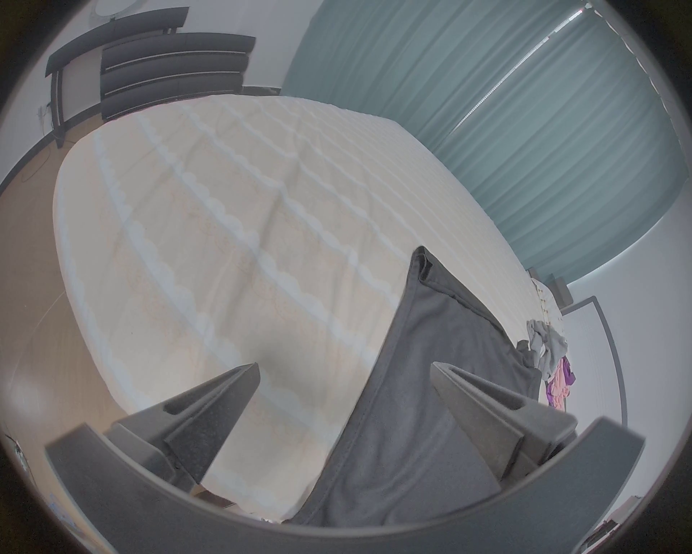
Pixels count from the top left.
What's the spatial distance between the point at 334,343 and the point at 312,273, in cm? Reply in plain English. -> Roughly 6.9cm.
How far away does the point at 486,282 sit from the point where this was shot, in cm? Reply in plain English. -> 41.0cm or so.
how far apart the point at 247,172 and the point at 481,344
Measure in cm. Reply in plain English. -> Roughly 44.2cm in a straight line.
Any idea how far the point at 351,414 is from the point at 486,282, in cm? Reply in plain English. -> Somewhere around 46.1cm.
Given the point at 334,343 and the point at 481,344, return the one farther from the camera. Reply in plain English. -> The farther one is the point at 481,344.
How far from the camera would you say the point at 312,273 is, in cm? Reply in plain English. -> Looks like 18.0cm.
How far away from the viewer does the point at 247,172 sit, in cm? Reply in plain English. -> Looks like 19.1cm.
Which one's nearer, the point at 280,122 or the point at 351,414? Reply in plain English. -> The point at 351,414, I think.
